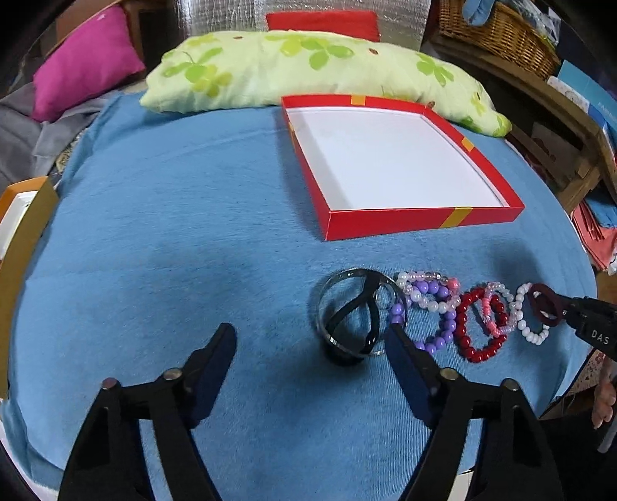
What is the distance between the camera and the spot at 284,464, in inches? 4.2 in.
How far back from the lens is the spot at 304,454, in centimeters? 11.1 cm.
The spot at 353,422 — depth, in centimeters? 12.1 cm.
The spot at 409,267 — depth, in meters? 0.174 m.
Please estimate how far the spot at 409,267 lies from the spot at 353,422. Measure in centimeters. 12.1 cm.
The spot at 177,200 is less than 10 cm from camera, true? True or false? False.
